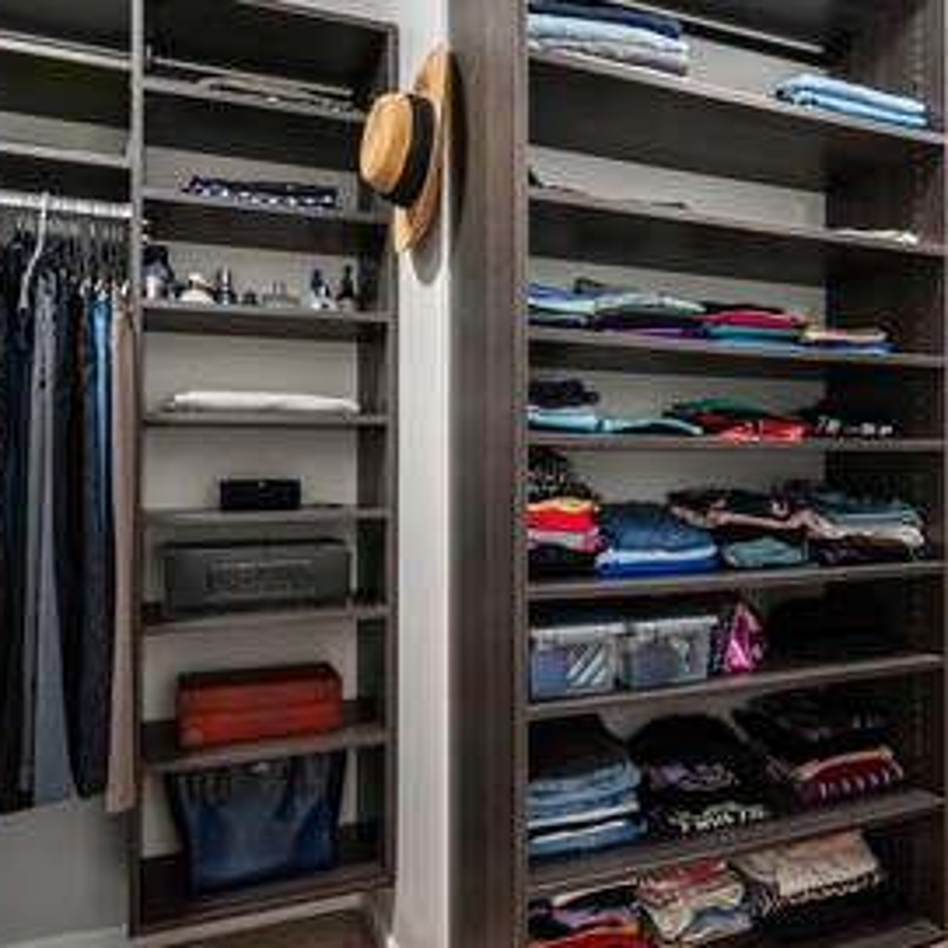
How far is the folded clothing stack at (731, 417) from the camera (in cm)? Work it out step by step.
Endpoints: (667, 414), (812, 427)
True size ≈ 32.7 cm
Size in the image = √((812 − 667)² + (427 − 414)²) = 146 px
Focal length ≈ 860 px
Distance = focal length × true size ÷ size in the image = 860 × 32.7 ÷ 146 = 192.6 cm
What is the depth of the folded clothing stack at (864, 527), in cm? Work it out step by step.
Endpoints: (798, 518), (923, 519)
True size ≈ 28.7 cm
Size in the image = √((923 − 798)² + (519 − 518)²) = 125 px
Distance = focal length × true size ÷ size in the image = 860 × 28.7 ÷ 125 = 197.5 cm
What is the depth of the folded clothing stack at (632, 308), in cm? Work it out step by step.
Endpoints: (575, 293), (706, 313)
True size ≈ 27.4 cm
Size in the image = √((706 − 575)² + (313 − 293)²) = 133 px
Distance = focal length × true size ÷ size in the image = 860 × 27.4 ÷ 133 = 177.2 cm
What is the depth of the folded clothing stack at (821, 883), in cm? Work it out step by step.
Endpoints: (752, 901), (884, 865)
True size ≈ 31.6 cm
Size in the image = √((884 − 752)² + (901 − 865)²) = 137 px
Distance = focal length × true size ÷ size in the image = 860 × 31.6 ÷ 137 = 198.4 cm
